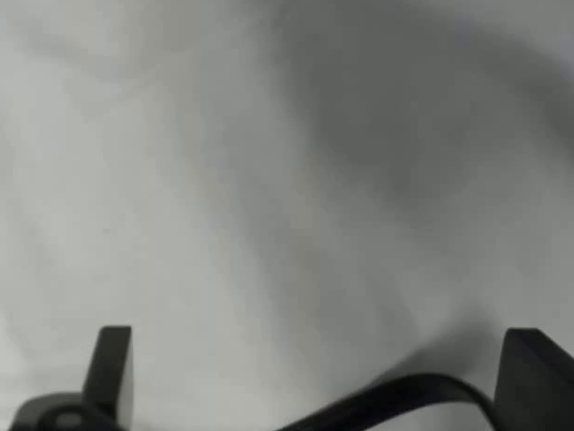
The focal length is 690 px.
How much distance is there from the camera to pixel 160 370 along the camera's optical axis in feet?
0.93

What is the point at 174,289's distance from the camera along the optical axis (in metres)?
0.28

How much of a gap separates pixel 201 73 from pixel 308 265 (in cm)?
8.3

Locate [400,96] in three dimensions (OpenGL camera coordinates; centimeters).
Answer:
(3.8, 4.1, -25.0)

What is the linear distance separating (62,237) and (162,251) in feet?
0.14

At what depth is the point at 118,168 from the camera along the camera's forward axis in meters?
0.27

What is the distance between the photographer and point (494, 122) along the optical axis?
24.8 centimetres

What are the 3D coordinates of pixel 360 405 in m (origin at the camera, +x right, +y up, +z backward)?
(0.028, -0.074, -0.270)

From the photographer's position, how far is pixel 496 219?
0.26m

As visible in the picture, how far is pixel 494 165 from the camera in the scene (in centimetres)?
25.1

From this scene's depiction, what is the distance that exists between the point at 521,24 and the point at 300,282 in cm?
11.5

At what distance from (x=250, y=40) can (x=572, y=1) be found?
0.340 feet

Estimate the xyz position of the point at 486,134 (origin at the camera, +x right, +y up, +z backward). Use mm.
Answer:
(67, 27, -249)

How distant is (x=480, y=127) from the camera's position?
0.816 ft

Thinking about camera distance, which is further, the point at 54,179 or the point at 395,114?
the point at 54,179

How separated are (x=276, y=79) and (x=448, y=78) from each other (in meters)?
0.06

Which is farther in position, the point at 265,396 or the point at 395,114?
the point at 265,396

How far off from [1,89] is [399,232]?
165mm

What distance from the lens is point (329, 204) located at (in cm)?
26.1

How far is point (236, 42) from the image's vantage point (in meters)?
0.25

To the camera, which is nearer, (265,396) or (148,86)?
(148,86)
